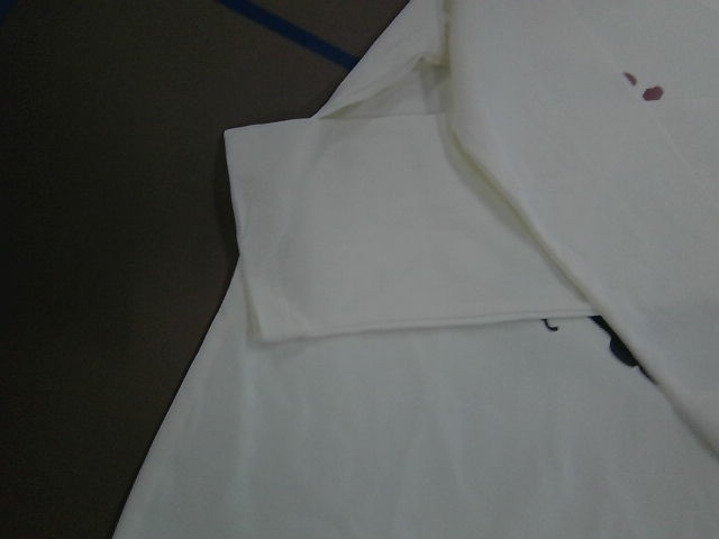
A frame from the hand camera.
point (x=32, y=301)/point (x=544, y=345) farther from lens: point (x=544, y=345)
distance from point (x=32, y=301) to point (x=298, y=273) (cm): 12.4
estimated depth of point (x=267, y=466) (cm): 25.9
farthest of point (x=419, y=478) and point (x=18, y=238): point (x=419, y=478)
